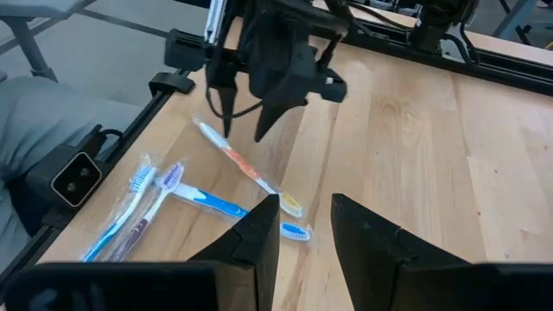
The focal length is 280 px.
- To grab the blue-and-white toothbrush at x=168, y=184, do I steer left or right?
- Left.
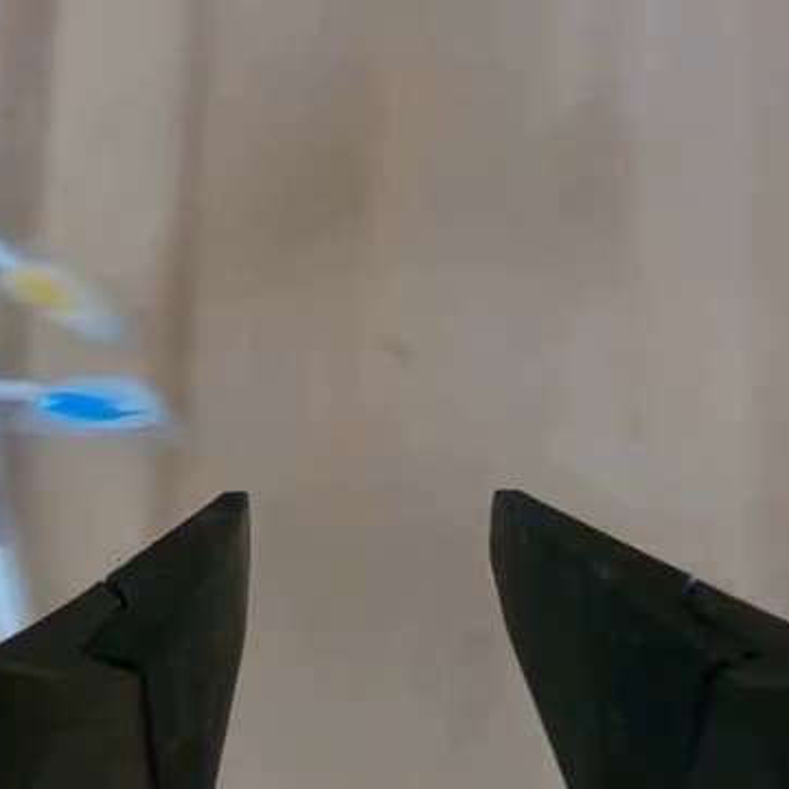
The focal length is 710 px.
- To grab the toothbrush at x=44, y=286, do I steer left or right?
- Left.
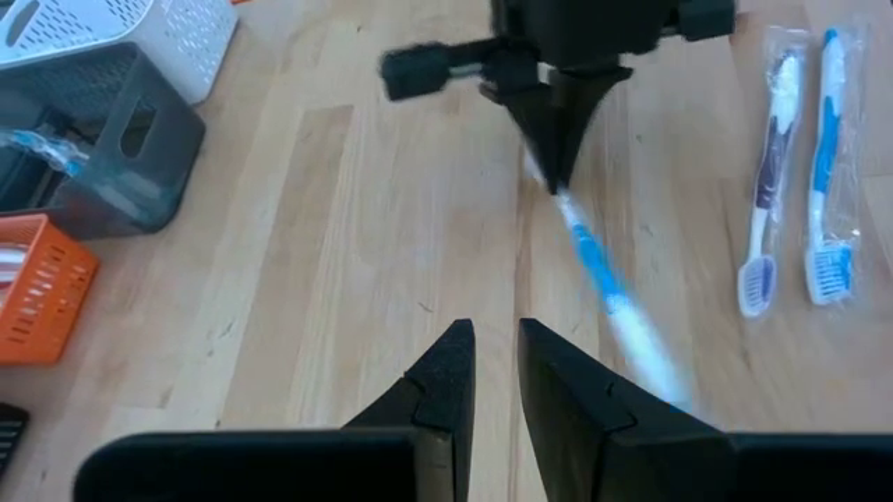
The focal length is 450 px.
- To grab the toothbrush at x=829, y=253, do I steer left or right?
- Right.
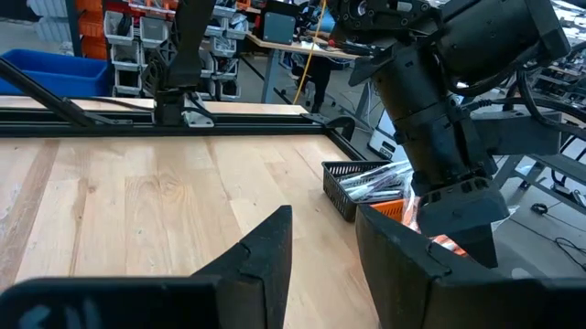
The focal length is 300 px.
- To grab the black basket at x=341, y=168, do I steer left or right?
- Right.
